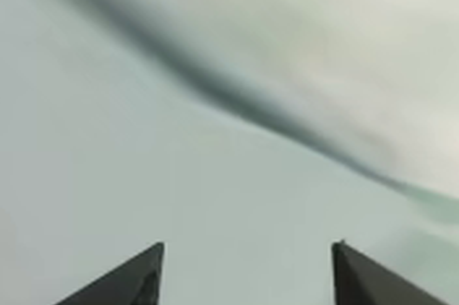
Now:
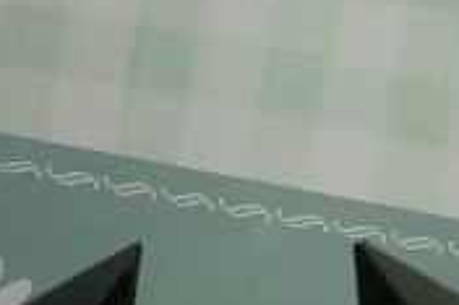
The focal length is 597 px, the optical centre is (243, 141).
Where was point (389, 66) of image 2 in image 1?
out of view
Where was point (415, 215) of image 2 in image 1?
out of view
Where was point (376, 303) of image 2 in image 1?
on the gripper
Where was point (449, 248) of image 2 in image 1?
out of view
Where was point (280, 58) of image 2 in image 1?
out of view
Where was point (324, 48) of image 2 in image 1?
out of view
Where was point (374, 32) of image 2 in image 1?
out of view
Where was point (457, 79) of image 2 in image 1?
out of view
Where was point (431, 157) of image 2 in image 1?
out of view
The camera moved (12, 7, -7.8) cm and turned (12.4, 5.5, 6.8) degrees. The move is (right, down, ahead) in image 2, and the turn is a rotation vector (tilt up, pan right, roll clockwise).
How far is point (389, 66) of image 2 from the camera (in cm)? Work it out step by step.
Match in image 1: out of view, so can't triangulate
Depth by eye ~ 37.5 cm
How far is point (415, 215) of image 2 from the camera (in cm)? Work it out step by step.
Match in image 1: out of view, so can't triangulate
Depth by eye ~ 37.8 cm
